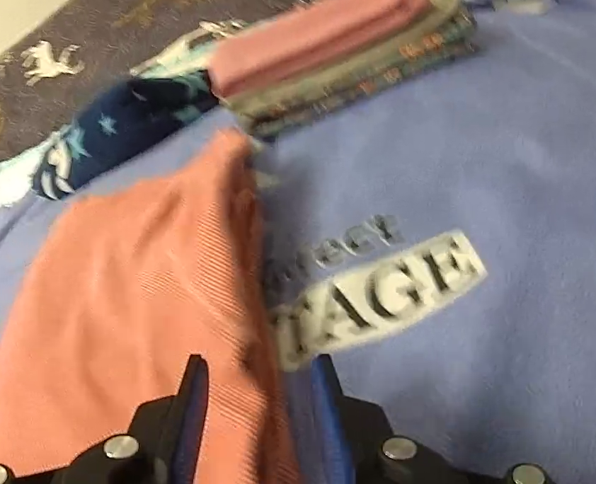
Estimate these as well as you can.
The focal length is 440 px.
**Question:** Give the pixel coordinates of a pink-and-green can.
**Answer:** not in this picture

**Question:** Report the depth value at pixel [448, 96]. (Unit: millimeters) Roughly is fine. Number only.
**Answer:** 287

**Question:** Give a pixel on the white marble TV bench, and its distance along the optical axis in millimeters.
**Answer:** white marble TV bench not visible

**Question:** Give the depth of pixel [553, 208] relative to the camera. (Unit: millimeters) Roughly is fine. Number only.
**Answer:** 176

